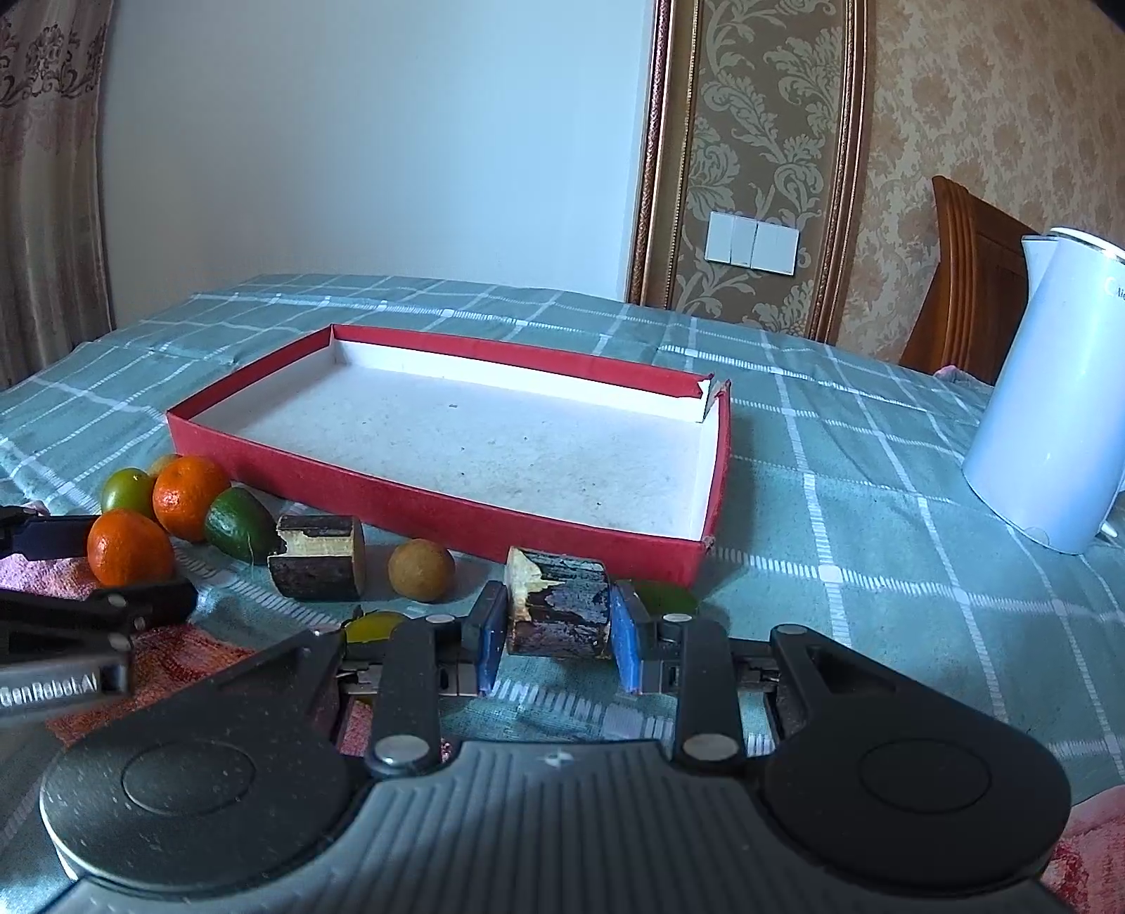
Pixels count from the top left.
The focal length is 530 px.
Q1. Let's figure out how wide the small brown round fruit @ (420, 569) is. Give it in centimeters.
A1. 3 cm

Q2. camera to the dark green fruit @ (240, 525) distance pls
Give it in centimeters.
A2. 20 cm

